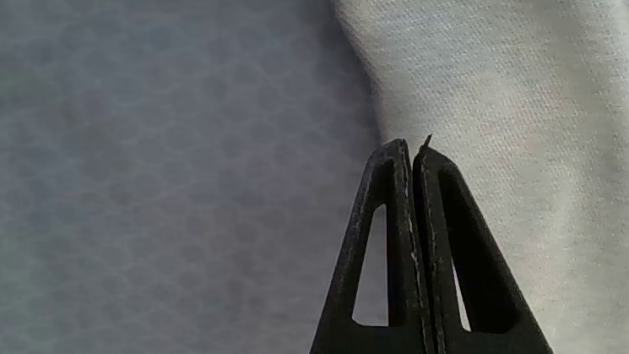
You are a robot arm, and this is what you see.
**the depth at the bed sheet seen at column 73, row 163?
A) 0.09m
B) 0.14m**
B)

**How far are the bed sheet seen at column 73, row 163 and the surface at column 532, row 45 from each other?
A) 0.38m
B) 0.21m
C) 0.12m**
C)

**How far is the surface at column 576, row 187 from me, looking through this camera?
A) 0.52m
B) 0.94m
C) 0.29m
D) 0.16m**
D)

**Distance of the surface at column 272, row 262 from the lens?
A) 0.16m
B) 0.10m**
A)

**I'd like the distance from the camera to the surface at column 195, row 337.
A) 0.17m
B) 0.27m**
A)

